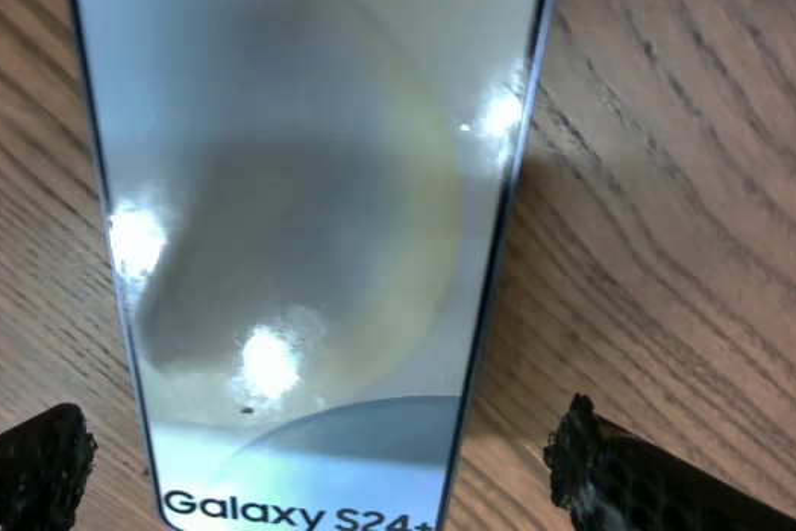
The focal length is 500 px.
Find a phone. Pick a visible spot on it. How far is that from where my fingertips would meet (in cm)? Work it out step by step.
Where the fingertips would meet: pixel (325, 433), depth ≈ 9.5 cm
Phone: pixel (310, 108), depth ≈ 8.2 cm
Forward = object depth - fingertip depth = 8.2 - 9.5 = -1.3 cm
Right of the fingertips ≈ -0.2 cm
Down from the fingertips ≈ -5.9 cm
Total distance = √(forward² + right² + down²) = √((-1.3)² + (-0.2)² + (-5.9)²) = 6.0 cm
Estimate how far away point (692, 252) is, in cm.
9.7
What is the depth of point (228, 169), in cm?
8.8
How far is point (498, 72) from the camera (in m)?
0.077
